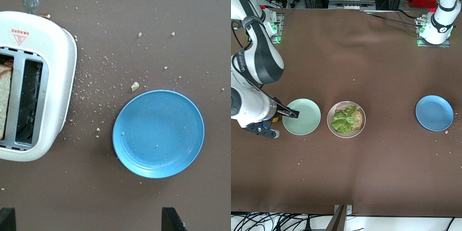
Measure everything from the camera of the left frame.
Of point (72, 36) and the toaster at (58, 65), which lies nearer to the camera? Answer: the toaster at (58, 65)
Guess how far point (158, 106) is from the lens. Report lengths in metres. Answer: 0.535 metres
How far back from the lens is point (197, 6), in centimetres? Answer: 50.3 centimetres
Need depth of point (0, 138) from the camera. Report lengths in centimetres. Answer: 35.7 centimetres
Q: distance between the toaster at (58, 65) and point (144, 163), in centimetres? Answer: 31.3 centimetres
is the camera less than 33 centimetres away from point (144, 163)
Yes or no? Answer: no
